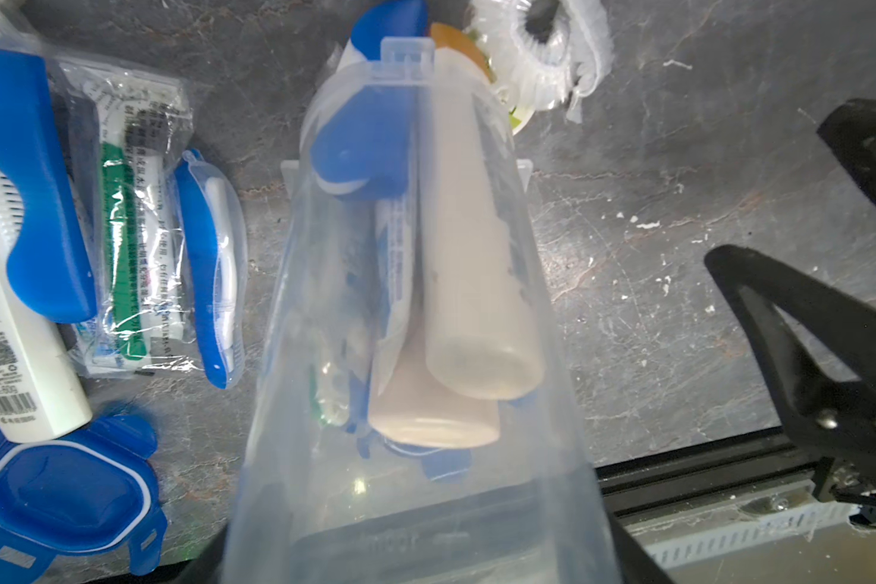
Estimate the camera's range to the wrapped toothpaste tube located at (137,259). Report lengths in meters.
Around 0.163 meters
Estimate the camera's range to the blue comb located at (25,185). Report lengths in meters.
Around 0.143 meters
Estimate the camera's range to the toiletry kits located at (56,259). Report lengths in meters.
Around 0.156 meters
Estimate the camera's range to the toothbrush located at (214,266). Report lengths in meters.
Around 0.178 meters
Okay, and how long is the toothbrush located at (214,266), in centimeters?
Around 10.4 centimeters
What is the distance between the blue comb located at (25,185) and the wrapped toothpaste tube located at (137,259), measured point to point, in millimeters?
Around 41 millimeters
